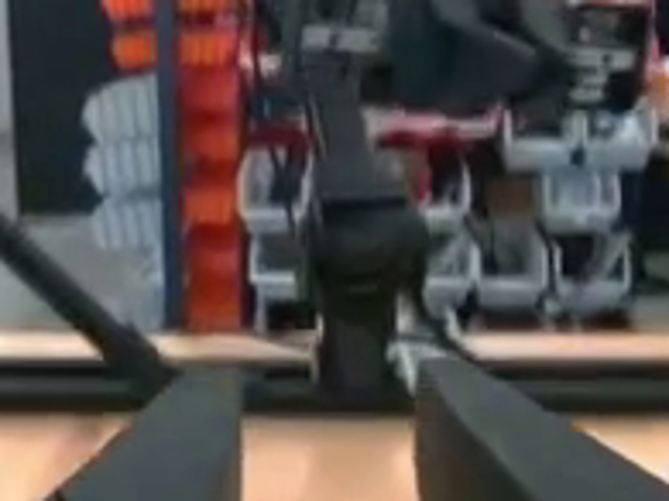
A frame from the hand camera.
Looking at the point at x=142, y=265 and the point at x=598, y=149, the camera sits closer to the point at x=598, y=149.
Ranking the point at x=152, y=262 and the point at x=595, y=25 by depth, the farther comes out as the point at x=152, y=262.
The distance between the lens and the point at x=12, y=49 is four hundred seventy centimetres.
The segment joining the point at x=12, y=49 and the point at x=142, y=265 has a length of two hundred eighteen centimetres.
